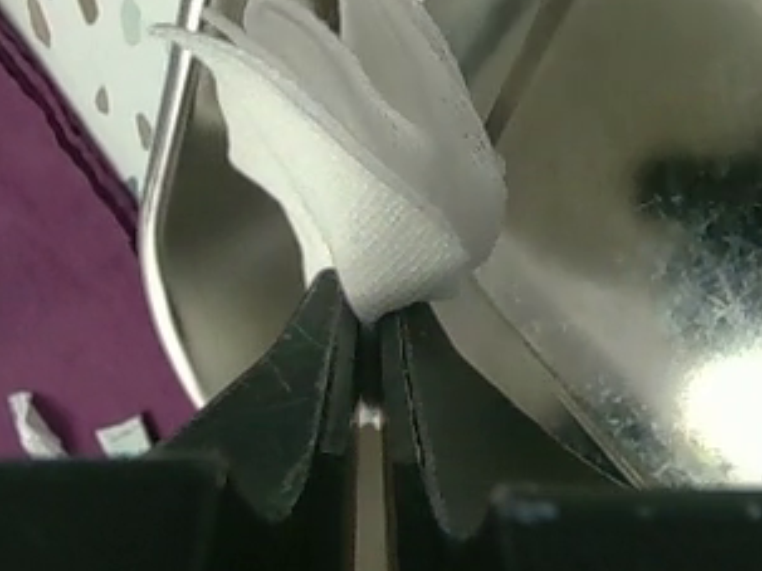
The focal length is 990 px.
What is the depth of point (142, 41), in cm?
25.9
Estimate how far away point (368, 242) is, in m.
0.123
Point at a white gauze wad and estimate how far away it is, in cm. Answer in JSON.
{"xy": [355, 124], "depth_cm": 12.0}
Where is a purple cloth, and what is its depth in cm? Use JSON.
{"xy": [26, 300], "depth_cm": 37.2}
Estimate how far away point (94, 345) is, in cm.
33.2
